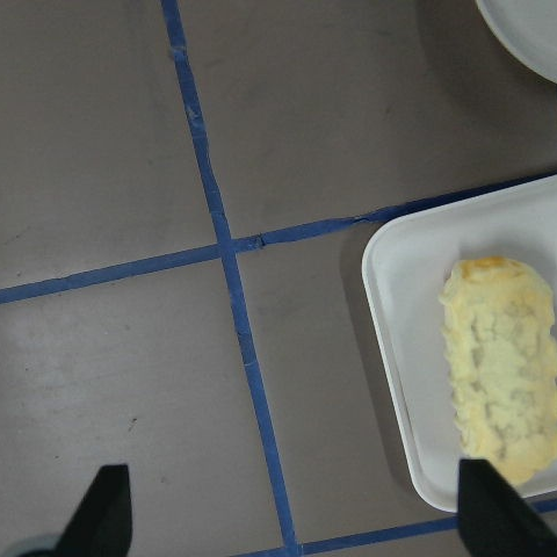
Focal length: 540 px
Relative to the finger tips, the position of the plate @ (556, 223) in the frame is higher.
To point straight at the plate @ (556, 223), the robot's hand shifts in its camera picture up.
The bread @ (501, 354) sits 22.9 cm from the gripper's fingertips.
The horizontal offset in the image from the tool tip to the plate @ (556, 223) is 19.2 cm to the right.
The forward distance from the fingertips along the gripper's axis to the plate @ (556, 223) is 21.1 cm.
